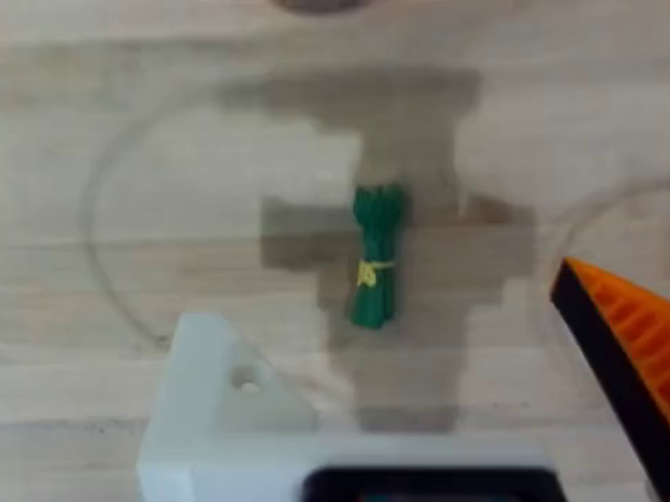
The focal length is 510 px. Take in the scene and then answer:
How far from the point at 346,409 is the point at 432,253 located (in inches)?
5.24

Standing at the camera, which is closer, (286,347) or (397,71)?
(397,71)

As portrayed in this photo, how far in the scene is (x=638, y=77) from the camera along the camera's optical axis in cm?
34.3

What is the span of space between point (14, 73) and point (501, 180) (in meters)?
0.340

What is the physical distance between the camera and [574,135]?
348 millimetres

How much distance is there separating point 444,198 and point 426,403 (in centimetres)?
15.2

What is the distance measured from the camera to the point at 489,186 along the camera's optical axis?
35.2 cm

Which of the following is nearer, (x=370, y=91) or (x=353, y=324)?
(x=370, y=91)

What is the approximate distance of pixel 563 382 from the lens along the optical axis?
0.378 m

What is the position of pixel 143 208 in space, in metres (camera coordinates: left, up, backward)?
(0.135, 0.030, -0.352)

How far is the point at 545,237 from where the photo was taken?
35.8 cm

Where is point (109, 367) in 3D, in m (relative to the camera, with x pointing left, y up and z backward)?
(0.168, -0.087, -0.372)

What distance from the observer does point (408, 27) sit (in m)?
0.338

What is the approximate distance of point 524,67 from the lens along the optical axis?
0.342 m

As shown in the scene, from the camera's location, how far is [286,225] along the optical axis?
0.355 m

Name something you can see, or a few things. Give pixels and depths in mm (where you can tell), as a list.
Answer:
- small dark green toy vegetable (377, 257): 336 mm
- bare white angular holder (215, 398)

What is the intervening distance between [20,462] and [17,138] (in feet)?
0.816
